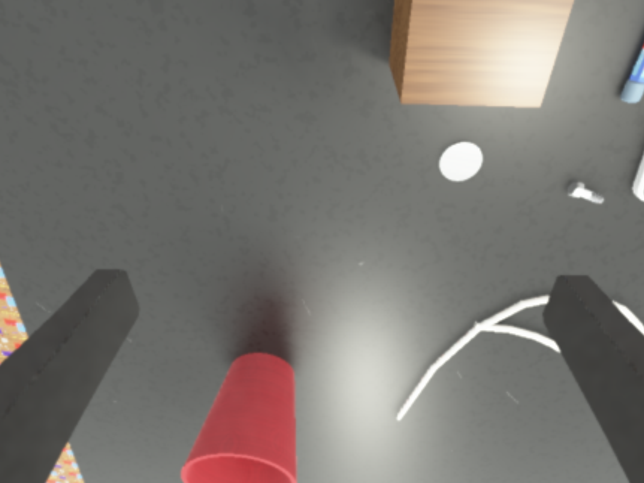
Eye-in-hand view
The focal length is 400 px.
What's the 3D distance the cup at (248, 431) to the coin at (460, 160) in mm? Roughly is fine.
About 226 mm.
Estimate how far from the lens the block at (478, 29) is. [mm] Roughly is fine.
About 136 mm.
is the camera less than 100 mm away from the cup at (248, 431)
No.
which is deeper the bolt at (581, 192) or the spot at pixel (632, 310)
The spot at pixel (632, 310).
